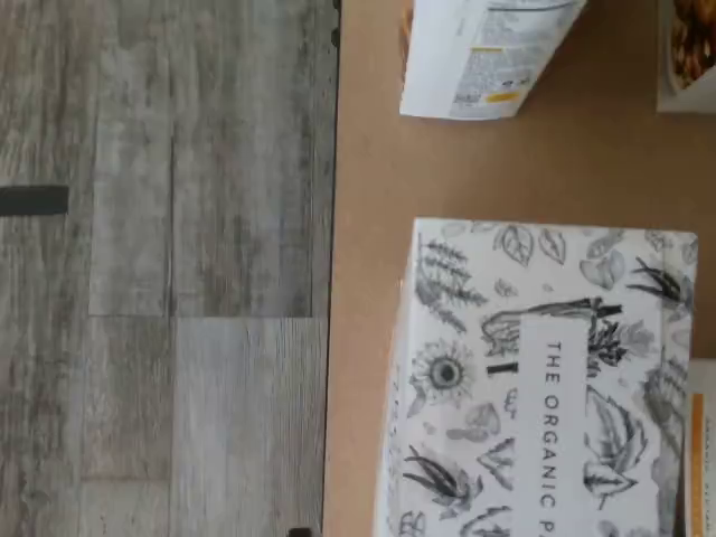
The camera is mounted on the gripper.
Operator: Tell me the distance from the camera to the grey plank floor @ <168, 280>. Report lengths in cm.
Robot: 41.1 cm.
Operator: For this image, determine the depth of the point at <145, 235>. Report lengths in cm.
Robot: 41.4 cm.
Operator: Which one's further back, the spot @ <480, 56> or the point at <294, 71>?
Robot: The point at <294, 71>.
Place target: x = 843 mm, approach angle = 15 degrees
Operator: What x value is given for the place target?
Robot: The place target's x value is 843 mm.
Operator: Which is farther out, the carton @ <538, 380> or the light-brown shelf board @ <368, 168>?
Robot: The light-brown shelf board.
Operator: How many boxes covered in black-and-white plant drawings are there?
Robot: Just one
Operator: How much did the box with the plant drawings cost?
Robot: The photo doesn't show a price, so I can't tell what it cost.
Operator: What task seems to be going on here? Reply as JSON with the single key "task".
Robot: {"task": "handling or arranging packaged goods on a brown board"}
